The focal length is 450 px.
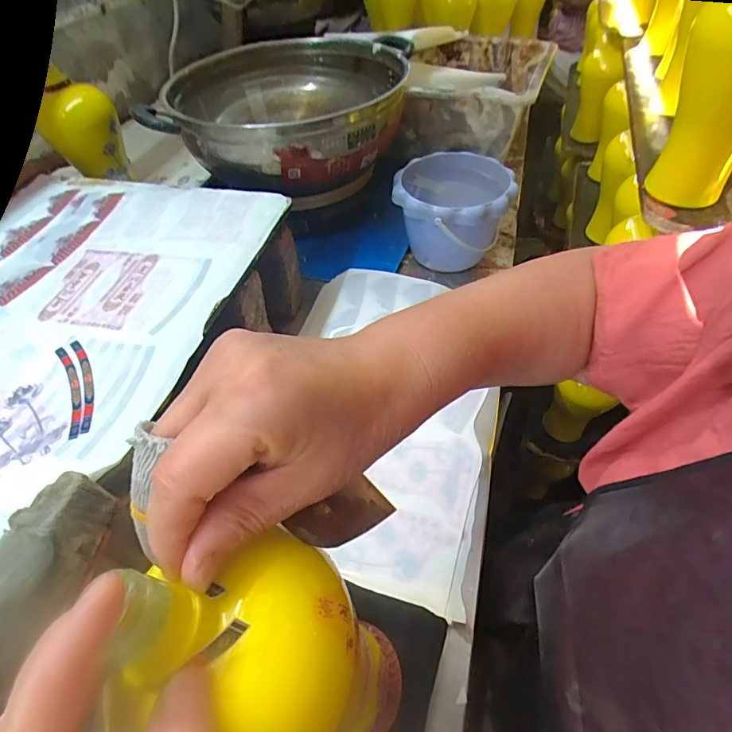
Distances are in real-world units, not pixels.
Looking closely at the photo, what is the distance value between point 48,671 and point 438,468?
1.174ft

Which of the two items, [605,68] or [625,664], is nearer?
[625,664]

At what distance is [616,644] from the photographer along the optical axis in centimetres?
20.8

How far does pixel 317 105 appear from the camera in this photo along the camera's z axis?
0.703 meters

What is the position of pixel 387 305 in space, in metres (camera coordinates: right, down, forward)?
(0.028, -0.081, 0.600)

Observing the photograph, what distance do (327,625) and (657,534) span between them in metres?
0.157

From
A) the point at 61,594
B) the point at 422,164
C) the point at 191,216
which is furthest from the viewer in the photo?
the point at 422,164

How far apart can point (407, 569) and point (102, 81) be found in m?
1.158

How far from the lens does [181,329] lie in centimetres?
39.8

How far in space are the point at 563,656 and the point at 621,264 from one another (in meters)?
0.228

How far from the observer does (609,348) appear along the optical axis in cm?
28.3

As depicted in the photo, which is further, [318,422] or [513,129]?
[513,129]

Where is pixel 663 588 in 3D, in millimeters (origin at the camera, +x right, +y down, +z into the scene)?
(130, 97, 195)

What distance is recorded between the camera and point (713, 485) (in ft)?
0.661

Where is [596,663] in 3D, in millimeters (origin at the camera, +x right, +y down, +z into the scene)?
(111, 144, 216)

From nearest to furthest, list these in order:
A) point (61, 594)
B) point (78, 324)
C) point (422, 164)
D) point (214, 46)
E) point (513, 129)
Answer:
1. point (61, 594)
2. point (78, 324)
3. point (422, 164)
4. point (513, 129)
5. point (214, 46)

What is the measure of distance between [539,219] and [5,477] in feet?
4.987

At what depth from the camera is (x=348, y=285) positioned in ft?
2.081

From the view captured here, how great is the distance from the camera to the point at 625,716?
0.193 meters

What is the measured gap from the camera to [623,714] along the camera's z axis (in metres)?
0.195

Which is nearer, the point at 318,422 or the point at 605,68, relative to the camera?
the point at 318,422

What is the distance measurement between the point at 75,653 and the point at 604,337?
0.298 metres

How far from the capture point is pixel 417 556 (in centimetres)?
39.3
